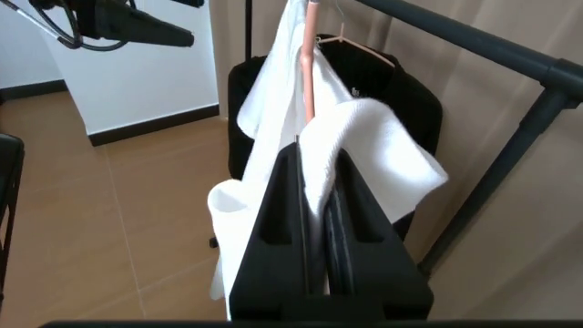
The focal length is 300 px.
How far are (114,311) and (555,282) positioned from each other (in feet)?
4.385

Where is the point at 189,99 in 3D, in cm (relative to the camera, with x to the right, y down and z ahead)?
(-68.2, -44.2, 195.7)

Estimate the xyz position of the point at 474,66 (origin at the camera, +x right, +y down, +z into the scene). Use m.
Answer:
(0.355, -0.193, 0.560)

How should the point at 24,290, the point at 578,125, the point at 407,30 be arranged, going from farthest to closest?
the point at 24,290 → the point at 407,30 → the point at 578,125

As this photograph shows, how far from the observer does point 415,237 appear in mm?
858

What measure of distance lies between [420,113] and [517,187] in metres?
0.246

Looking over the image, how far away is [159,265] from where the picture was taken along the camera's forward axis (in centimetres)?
125.1

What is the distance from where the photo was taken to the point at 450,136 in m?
0.659

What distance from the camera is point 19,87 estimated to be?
6.228 ft

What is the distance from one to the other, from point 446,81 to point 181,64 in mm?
1601

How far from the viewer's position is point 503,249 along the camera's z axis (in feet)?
2.106

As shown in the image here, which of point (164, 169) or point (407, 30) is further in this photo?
point (164, 169)

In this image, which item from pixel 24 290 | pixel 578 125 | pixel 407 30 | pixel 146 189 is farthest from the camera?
pixel 146 189

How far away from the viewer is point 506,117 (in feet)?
1.785

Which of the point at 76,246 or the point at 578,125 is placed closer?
the point at 578,125

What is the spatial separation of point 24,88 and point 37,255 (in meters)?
1.340

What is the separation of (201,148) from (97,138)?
2.045 ft

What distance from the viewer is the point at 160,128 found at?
76.21 inches

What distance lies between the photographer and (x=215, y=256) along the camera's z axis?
1.311 metres

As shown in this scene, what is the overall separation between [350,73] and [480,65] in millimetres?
246

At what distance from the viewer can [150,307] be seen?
112.2 centimetres

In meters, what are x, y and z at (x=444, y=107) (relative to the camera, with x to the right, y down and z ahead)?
(0.340, -0.127, 0.642)

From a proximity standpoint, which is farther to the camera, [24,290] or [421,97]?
[24,290]
